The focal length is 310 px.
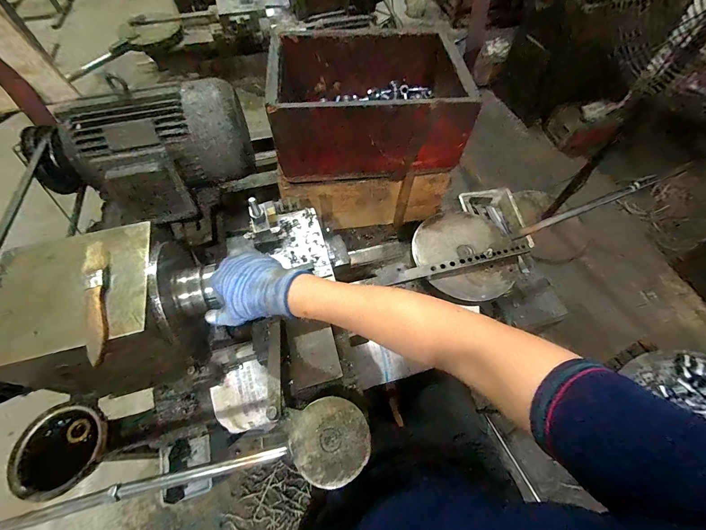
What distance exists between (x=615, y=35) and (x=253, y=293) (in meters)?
2.23

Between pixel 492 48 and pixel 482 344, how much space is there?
9.090 ft

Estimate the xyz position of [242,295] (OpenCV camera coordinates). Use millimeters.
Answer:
(-128, 35, 363)

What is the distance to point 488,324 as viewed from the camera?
28.5 cm

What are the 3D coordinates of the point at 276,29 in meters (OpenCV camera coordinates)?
(-0.262, -0.810, 1.074)

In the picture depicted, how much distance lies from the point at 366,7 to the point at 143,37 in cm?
74.3

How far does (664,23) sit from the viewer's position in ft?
4.15

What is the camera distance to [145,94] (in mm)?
562

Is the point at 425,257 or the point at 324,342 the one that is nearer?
the point at 324,342

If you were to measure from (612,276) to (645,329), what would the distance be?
27.4 centimetres

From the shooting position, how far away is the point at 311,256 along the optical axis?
1.638 feet

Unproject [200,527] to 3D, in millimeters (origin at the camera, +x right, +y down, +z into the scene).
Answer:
(-516, 889, 1059)

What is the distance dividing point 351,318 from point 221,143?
0.46m

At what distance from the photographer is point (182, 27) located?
1031 millimetres

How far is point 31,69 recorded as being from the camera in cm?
62.3

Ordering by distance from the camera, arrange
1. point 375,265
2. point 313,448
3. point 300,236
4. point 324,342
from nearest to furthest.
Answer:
point 313,448 → point 324,342 → point 300,236 → point 375,265

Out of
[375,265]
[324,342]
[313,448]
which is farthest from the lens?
[375,265]

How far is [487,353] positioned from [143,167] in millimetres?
580

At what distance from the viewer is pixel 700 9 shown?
1.00 meters

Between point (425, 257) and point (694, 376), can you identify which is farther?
point (694, 376)

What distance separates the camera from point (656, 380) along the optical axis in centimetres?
64.6

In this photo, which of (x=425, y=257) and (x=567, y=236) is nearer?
(x=425, y=257)

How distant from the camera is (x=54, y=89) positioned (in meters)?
0.67
